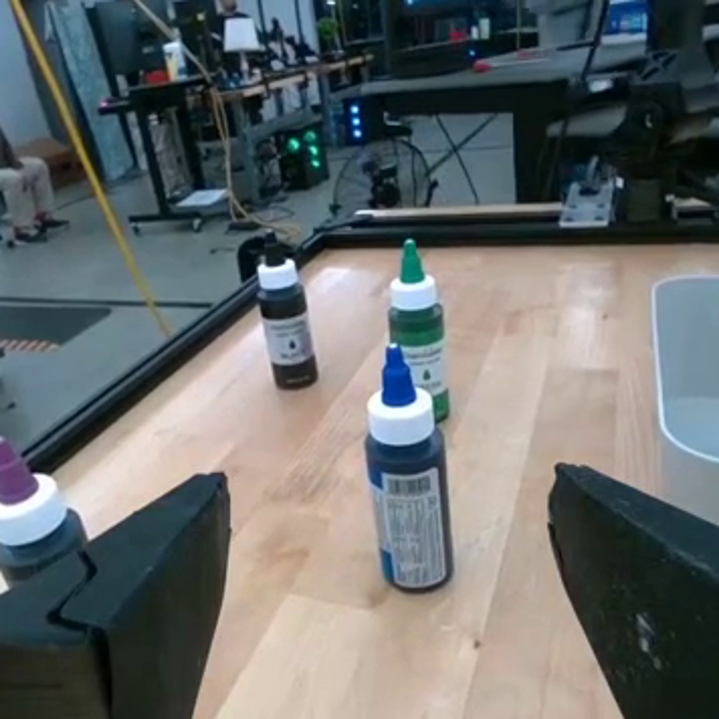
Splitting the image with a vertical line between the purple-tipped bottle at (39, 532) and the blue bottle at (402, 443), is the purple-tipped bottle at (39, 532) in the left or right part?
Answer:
left
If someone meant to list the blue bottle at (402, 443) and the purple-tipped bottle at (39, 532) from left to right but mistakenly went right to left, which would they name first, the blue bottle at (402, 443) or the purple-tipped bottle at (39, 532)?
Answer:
the blue bottle
